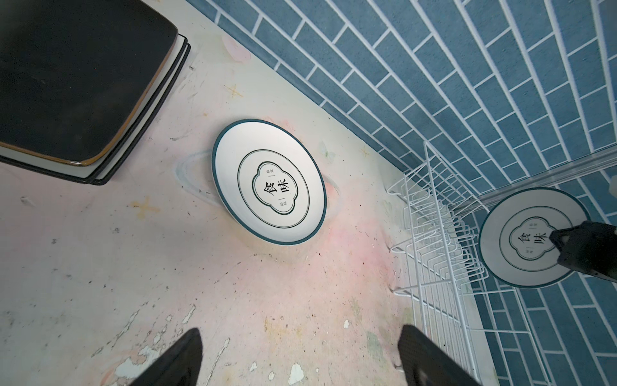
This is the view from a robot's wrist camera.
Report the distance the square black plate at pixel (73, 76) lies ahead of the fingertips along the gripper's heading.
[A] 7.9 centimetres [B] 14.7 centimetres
[B]
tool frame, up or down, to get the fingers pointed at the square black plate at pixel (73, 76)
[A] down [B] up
[B]
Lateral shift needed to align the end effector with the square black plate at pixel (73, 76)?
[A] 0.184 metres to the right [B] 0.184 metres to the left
[B]
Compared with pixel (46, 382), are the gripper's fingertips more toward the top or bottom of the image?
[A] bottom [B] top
[B]
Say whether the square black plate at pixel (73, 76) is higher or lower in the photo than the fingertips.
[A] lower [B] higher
[B]
